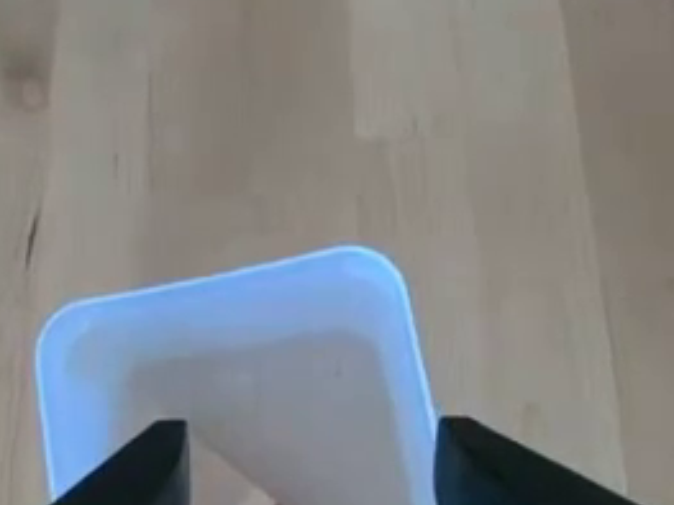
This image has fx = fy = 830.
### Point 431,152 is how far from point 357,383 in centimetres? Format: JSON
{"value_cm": 11.0}

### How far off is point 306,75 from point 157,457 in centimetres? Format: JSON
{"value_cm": 32.1}

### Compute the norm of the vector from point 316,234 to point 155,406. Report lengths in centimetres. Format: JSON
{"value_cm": 10.1}

